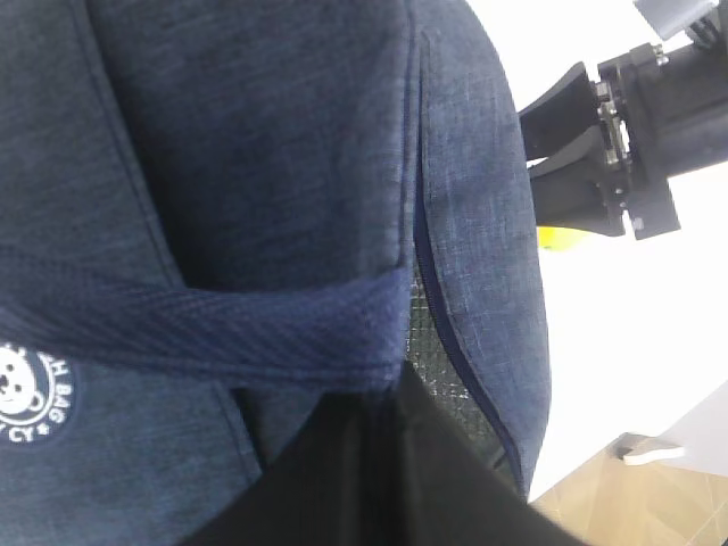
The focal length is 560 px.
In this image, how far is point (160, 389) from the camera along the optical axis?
0.11 m

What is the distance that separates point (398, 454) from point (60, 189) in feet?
0.26

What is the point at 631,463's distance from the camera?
5.067 feet

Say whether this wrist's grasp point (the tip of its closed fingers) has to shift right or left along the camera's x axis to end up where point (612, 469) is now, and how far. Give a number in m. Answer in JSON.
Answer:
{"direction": "right", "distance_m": 0.663}

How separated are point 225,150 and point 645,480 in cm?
182.1

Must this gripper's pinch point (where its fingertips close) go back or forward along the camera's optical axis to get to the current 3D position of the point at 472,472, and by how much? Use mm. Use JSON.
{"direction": "back", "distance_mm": 43}

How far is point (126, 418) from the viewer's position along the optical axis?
0.12m

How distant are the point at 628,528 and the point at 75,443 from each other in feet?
5.76

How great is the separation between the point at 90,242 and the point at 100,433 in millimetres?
40

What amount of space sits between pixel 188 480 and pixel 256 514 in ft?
0.19

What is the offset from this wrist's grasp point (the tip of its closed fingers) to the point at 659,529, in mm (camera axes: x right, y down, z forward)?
(842, 751, 1495)

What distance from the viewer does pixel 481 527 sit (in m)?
0.06

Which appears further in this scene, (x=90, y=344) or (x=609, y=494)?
(x=609, y=494)

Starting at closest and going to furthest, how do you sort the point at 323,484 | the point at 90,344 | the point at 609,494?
1. the point at 323,484
2. the point at 90,344
3. the point at 609,494

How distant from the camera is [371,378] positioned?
0.10m

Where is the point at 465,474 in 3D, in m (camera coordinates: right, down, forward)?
(0.014, 0.030, 0.076)

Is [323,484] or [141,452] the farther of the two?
[141,452]

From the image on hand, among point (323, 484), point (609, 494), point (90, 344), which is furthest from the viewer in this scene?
point (609, 494)

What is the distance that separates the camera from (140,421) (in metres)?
0.12

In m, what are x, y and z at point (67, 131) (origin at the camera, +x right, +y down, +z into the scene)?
(-0.057, -0.024, 0.108)

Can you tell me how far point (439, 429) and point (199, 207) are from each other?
6.4 centimetres

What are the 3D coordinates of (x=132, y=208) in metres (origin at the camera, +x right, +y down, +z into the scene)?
(-0.045, -0.009, 0.109)

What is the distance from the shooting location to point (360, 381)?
0.336 ft

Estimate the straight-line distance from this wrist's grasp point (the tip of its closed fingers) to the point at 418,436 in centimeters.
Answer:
3.5

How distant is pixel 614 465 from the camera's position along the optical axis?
152.1cm

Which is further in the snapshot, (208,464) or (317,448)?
(208,464)

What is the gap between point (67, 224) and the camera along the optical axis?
0.11 m
